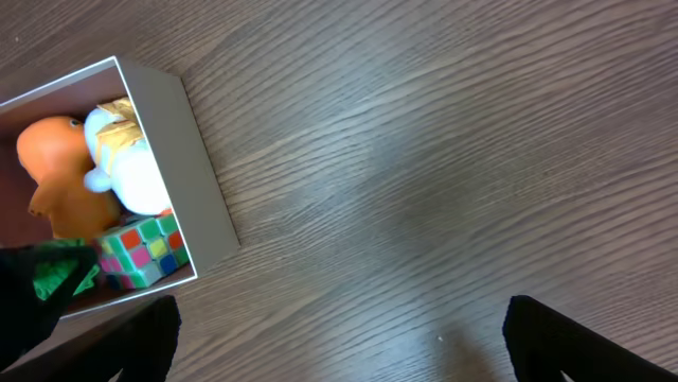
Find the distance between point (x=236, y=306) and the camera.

38.9 centimeters

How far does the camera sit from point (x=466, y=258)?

34.8 centimeters

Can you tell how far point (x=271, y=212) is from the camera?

36.9 centimeters

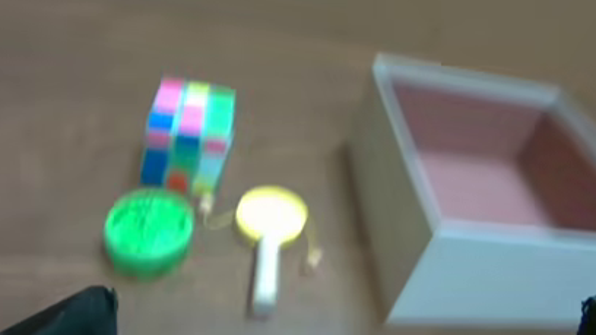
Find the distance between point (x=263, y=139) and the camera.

44.0 centimeters

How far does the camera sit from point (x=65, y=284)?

29.6 centimeters

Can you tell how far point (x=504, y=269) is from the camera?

28.8 centimeters

